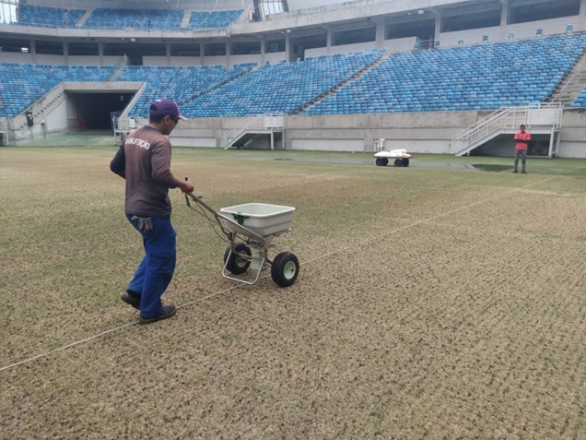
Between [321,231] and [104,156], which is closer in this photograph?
[321,231]

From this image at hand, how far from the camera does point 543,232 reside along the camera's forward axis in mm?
6871

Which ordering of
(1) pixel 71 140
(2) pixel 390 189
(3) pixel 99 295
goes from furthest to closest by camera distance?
1. (1) pixel 71 140
2. (2) pixel 390 189
3. (3) pixel 99 295

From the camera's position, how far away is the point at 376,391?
2.82 m

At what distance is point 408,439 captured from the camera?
2.40 meters

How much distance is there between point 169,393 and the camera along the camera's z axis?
2787 mm

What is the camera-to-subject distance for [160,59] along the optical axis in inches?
1967

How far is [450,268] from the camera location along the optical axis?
17.1ft

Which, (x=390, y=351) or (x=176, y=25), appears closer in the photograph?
(x=390, y=351)

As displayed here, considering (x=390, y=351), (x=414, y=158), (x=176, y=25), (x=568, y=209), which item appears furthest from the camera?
(x=176, y=25)

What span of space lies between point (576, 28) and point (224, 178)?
95.6 feet

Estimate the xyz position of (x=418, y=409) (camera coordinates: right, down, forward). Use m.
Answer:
(0.73, 1.10, 2.65)

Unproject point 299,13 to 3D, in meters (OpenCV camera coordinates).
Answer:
(0.64, -19.14, 42.06)

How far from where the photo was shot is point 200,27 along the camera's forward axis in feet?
167

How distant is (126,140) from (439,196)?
313 inches

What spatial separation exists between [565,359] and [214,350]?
2504 mm

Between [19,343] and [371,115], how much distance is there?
79.3ft

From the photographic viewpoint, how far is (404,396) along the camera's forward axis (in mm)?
2773

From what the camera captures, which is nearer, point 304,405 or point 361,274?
point 304,405

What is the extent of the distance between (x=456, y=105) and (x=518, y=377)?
23.9 metres

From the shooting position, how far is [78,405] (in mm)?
2668

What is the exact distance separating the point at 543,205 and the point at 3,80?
46529mm

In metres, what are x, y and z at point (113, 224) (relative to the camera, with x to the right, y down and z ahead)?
(-2.96, 0.08, 7.48)
